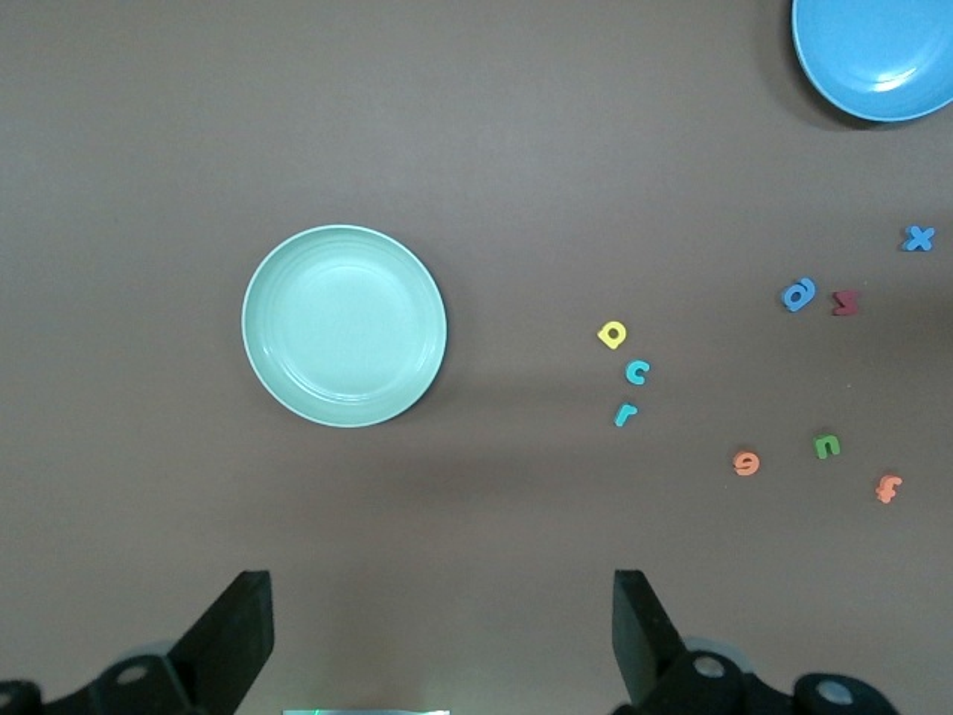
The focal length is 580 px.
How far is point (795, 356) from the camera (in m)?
0.598
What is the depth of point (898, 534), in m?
0.641
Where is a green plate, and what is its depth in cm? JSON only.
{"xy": [343, 312], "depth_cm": 57.5}
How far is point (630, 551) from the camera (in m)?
0.639
